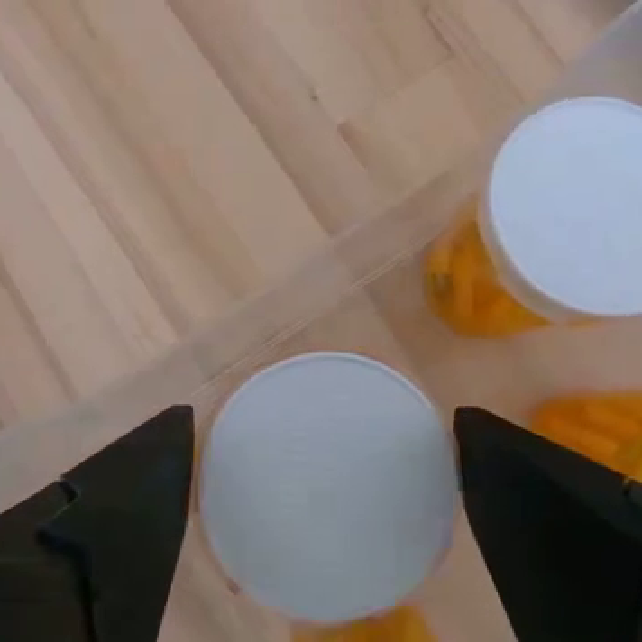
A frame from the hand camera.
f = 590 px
How far are the gripper fingertips from the white-capped medicine bottle located at (327, 473) in centimetres? Reply in plain English.
The fingertips are 0.9 centimetres from the white-capped medicine bottle located at (327, 473).
